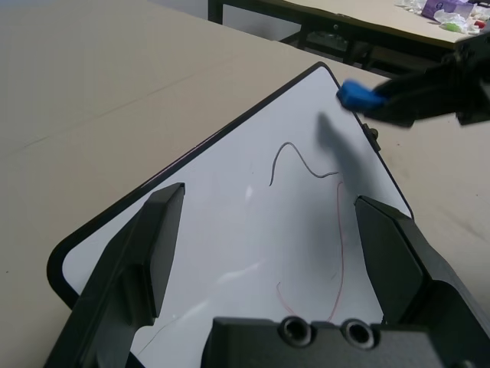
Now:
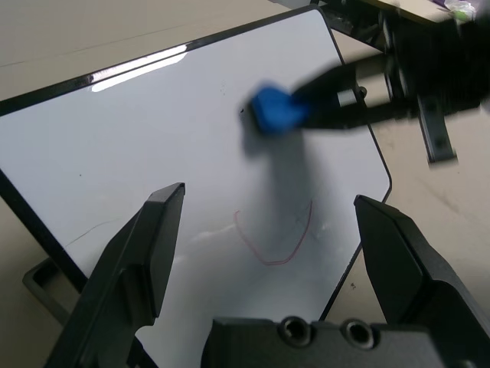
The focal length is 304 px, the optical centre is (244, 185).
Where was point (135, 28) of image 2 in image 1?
[145, 88]
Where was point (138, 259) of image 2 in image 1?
on the gripper
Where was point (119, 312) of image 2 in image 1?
on the gripper
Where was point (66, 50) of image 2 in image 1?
[85, 120]
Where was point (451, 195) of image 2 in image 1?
[473, 221]
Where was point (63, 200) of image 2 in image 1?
hidden
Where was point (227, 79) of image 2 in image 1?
[254, 157]
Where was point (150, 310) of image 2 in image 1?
on the gripper
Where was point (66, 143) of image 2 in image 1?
hidden
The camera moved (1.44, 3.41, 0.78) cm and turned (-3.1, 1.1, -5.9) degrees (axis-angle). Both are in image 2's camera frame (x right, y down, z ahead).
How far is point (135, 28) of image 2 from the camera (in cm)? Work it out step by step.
In image 1: (145, 88)
Lens distortion: small
Without the rotation = (145, 88) rotated by (3.1, -1.1, 5.9) degrees = (148, 59)
Parallax in y = 59 - 28 = 31 px
Pixels from centre = 59 - 185 = -126 px
Depth = (focal length · move down - pixels from centre · move ahead) / parallax = (304 · 3.41 - (-126) · 0.78) / 31 = (1036.64 - (-98.28)) / 31 = 1134.92 / 31 = 36.6 cm
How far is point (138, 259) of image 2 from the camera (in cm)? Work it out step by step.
In image 1: it moves with the camera, so can't triangulate
Depth by eye ≈ 7.8 cm
